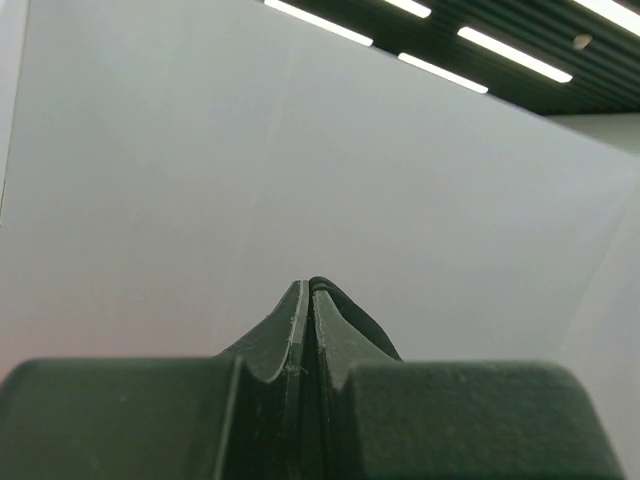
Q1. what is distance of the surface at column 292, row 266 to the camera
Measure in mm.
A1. 762 millimetres

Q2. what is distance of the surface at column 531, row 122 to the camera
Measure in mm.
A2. 775 millimetres

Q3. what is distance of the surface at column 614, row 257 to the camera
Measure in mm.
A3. 899 millimetres

